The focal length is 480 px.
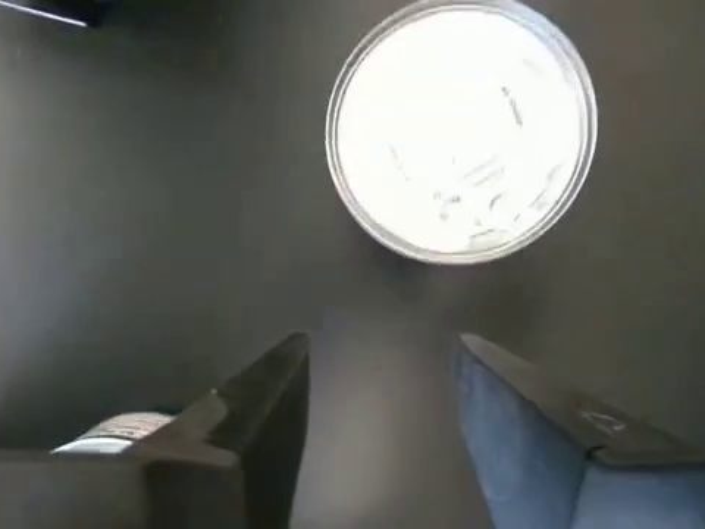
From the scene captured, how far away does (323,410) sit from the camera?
19.1cm

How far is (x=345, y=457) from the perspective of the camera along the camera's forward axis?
0.626ft

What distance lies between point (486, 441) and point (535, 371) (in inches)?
0.62

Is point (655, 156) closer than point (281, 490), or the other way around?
point (281, 490)

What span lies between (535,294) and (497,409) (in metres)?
0.111

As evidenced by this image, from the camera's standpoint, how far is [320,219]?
0.627ft

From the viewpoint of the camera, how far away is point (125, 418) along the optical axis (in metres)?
0.199

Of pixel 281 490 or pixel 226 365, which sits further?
pixel 226 365

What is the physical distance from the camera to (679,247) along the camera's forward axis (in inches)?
7.02

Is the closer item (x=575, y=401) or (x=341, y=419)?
(x=575, y=401)

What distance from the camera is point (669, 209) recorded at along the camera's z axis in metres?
0.178

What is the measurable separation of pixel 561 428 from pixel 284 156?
6.05 inches

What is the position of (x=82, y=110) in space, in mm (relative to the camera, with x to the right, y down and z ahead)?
(-114, -65, 196)

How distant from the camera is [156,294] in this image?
0.198 m

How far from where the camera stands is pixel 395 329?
0.188m

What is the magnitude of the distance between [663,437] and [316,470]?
0.511ft

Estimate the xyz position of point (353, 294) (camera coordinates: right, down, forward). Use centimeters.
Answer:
(0.0, 1.2, 19.0)

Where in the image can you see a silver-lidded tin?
[463,130]
